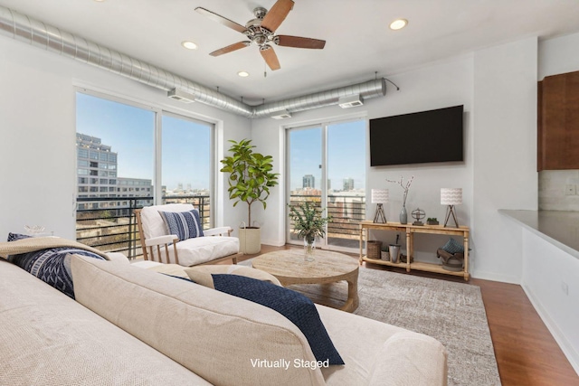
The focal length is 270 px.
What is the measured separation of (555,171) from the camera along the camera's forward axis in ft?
10.5

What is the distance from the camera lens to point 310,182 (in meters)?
5.29

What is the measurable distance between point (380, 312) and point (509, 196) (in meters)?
2.28

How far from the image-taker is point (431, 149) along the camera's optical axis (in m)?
3.79

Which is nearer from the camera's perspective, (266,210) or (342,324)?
(342,324)

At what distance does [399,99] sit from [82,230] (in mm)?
4690

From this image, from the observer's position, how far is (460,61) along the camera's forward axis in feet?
12.1

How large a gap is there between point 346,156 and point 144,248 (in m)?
3.45

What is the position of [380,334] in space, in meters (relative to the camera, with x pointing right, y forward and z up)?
(0.37, 1.11, -0.57)

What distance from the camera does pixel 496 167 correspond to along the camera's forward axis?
336 cm

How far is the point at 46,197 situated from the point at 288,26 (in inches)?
126

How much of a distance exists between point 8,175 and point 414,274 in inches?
185

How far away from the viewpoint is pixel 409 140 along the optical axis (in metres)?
3.96

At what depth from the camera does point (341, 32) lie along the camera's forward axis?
3.00 m

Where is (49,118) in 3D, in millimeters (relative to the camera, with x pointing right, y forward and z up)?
(-2641, 2994, 816)

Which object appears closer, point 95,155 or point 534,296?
point 534,296

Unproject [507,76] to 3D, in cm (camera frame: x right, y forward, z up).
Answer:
(264, 330, 141)

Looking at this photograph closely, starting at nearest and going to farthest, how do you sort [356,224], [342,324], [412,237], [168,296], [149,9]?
[168,296]
[342,324]
[149,9]
[412,237]
[356,224]

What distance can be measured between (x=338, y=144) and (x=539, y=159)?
2742 mm

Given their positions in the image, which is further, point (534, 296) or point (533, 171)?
point (533, 171)

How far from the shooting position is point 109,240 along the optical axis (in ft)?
12.2

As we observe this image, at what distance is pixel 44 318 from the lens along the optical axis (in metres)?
0.66

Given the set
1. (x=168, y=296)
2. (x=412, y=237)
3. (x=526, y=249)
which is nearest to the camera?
(x=168, y=296)
